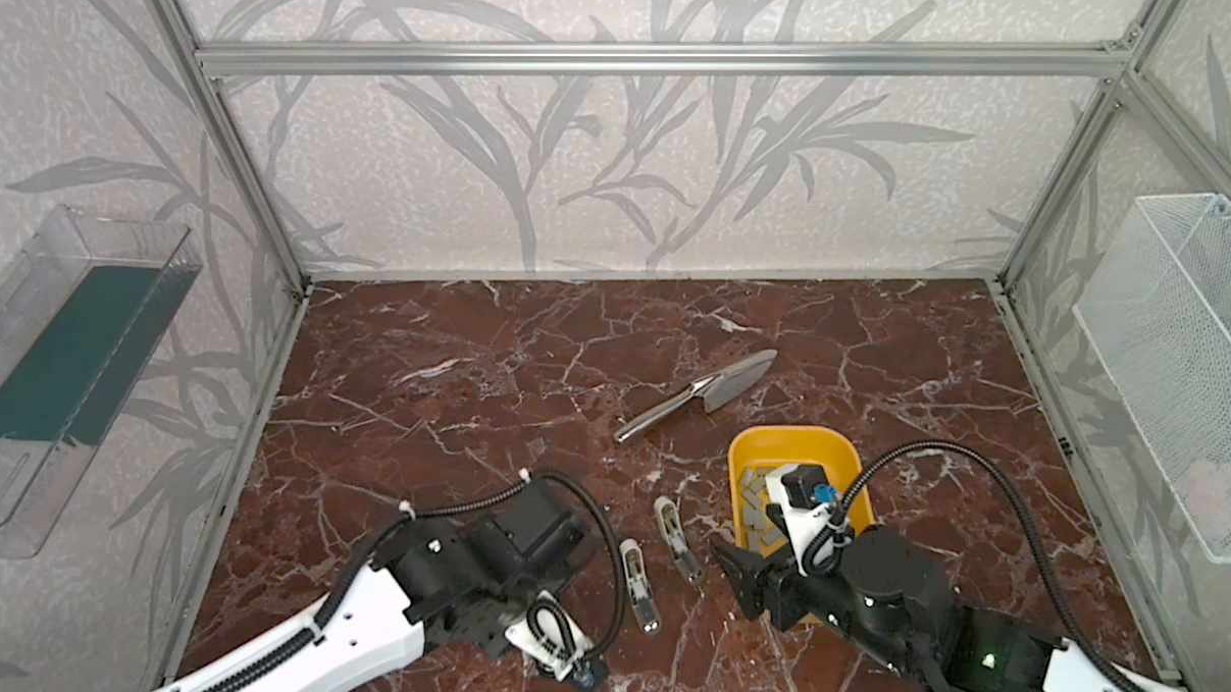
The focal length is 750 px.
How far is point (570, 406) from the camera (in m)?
1.084
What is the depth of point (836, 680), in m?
0.844
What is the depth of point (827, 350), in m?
1.150
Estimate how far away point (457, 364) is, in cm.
112.9
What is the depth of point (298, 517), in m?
0.966
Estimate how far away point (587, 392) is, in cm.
109.5
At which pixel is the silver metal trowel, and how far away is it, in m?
(719, 387), 1.086 m
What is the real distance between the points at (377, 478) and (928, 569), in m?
0.713
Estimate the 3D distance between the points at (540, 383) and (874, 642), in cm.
62.1
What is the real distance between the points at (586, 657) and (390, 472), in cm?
46.7
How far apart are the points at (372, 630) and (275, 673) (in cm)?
5.9
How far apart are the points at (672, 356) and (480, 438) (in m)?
0.310
